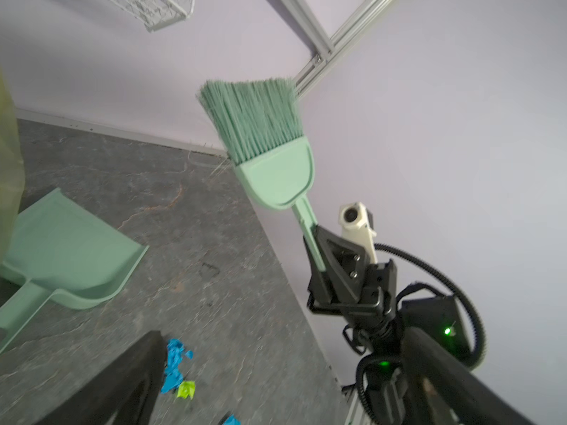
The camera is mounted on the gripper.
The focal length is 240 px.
| camera depth of the spot at pixel 80,211 | 13.8 in |
| point-to-point distance the spot at pixel 341,107–the spot at pixel 117,52 | 19.2 in |
| the spot at pixel 80,211–the spot at pixel 95,84 distance | 8.4 in |
| estimated depth of the spot at pixel 32,232 | 11.7 in |
| the spot at pixel 540,282 observed depth | 18.7 in |
| shallower of the spot at pixel 341,107 and the spot at pixel 95,84 | the spot at pixel 95,84 |
| range to the spot at pixel 169,204 | 18.9 in |
